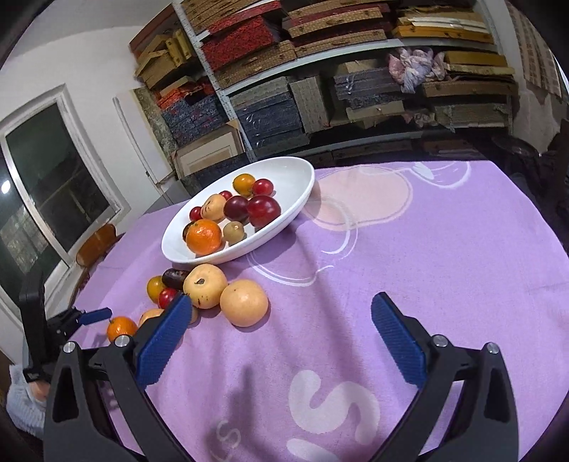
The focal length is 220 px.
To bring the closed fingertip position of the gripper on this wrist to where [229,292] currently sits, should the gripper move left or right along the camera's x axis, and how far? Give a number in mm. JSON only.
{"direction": "left", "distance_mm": 46}

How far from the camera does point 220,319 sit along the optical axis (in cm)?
19.7

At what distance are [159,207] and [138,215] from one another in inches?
37.69

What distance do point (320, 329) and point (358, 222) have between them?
0.13 metres

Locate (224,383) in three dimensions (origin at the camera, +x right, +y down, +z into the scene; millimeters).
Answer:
(-46, 120, 142)

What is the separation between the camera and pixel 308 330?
158 mm

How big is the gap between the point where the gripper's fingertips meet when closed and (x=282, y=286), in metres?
0.07

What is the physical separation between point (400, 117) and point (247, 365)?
4.667ft

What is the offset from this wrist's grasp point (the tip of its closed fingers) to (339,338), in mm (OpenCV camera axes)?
(41, 39, 12)

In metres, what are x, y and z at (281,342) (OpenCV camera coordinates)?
(0.001, 0.086, 0.158)

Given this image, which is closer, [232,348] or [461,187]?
[232,348]

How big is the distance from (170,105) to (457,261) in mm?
1952

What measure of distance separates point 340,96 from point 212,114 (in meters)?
0.90

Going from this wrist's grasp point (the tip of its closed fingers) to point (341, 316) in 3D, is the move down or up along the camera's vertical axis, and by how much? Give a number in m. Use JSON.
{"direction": "down", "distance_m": 0.025}

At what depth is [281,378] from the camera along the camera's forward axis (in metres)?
0.13

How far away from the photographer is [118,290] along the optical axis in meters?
0.31

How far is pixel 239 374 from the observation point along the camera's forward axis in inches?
5.76

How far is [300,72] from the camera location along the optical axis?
1.12 metres

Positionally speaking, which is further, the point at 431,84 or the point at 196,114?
the point at 196,114

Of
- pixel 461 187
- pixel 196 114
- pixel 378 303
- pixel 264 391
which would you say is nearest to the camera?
pixel 378 303

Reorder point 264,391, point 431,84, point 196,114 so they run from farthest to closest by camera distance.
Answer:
point 196,114 → point 431,84 → point 264,391

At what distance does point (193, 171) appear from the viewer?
5.032 ft

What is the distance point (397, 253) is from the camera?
17.9cm

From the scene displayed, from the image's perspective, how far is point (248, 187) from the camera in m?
0.35

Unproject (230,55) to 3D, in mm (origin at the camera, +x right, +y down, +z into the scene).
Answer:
(-294, -1039, 922)

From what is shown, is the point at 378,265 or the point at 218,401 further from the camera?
the point at 378,265

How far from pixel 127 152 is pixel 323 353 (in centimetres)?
173.9
